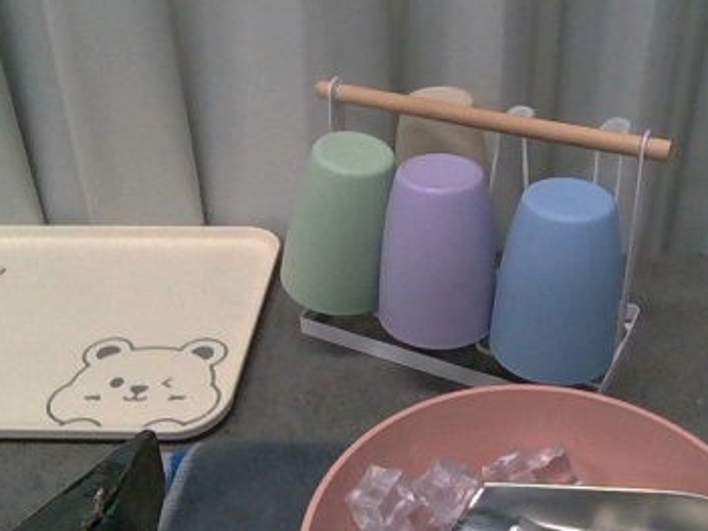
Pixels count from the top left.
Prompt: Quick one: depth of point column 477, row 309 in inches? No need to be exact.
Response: 20 inches

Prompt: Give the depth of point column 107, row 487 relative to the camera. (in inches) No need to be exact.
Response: 3 inches

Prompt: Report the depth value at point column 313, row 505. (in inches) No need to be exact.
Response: 13 inches

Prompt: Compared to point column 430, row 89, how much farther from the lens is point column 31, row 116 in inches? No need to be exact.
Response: 4 inches

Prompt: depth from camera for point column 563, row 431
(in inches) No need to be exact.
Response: 16 inches

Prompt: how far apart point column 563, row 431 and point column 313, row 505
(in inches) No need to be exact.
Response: 5 inches

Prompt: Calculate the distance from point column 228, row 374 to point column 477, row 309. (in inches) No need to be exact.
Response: 7 inches

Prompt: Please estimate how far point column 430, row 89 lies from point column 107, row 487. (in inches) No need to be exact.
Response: 22 inches

